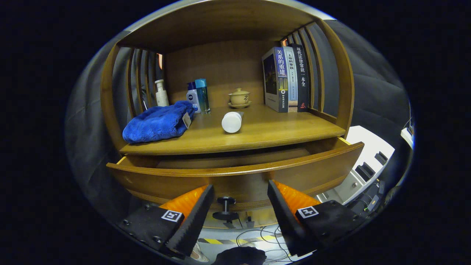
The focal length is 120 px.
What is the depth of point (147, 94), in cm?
32.0
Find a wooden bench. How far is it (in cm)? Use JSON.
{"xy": [279, 129], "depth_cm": 24.2}
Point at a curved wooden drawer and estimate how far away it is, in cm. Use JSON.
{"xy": [235, 176], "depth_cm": 13.3}
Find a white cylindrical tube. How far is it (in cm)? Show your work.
Location: (232, 122)
Edges: (221, 120), (241, 123)
Span in pixels = sqrt((241 - 221)^2 + (123 - 120)^2) = 20 px
Real span ≈ 3.8 cm
Depth = focal length * real span / span in pixels = 120 * 3.8 / 20 = 22.8 cm
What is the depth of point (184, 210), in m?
0.08
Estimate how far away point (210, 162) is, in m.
0.34
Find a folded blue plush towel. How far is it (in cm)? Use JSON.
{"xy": [158, 123], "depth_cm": 22.1}
